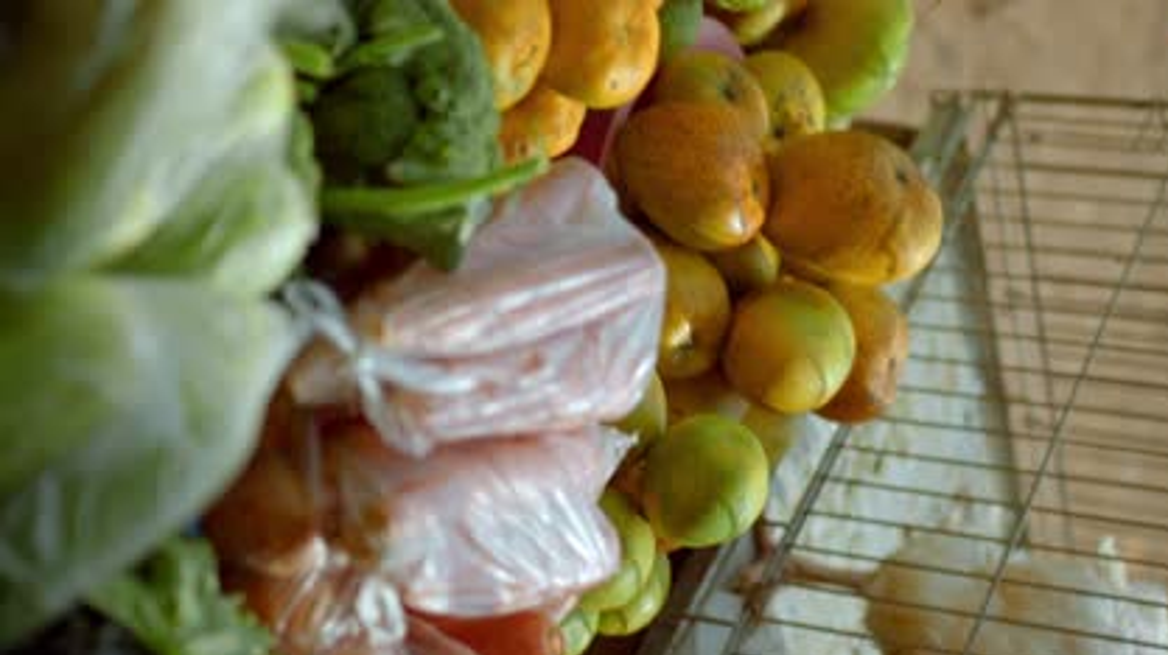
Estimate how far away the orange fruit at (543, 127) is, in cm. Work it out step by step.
Edges: (500, 122), (584, 122)
True size ≈ 4.2 cm
Apparent size = 584 - 500 = 84 px
Focal length ≈ 3110 px
Depth = focal length × true size / apparent size = 3110 × 4.2 / 84 = 155.5 cm
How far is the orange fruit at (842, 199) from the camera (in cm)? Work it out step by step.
Edges: (764, 225), (943, 223)
True size ≈ 9.5 cm
Apparent size = √((943 - 764)² + (225 - 223)²) = 179 px
Depth = focal length × true size / apparent size = 3110 × 9.5 / 179 = 165.1 cm
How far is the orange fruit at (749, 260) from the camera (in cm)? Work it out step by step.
Edges: (723, 277), (778, 253)
True size ≈ 3.3 cm
Apparent size = √((778 - 723)² + (277 - 253)²) = 60 px
Depth = focal length × true size / apparent size = 3110 × 3.3 / 60 = 171.1 cm
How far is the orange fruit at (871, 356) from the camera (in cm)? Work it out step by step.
Edges: (869, 287), (860, 423)
True size ≈ 7.6 cm
Apparent size = √((869 - 860)² + (423 - 287)²) = 136 px
Depth = focal length × true size / apparent size = 3110 × 7.6 / 136 = 173.8 cm
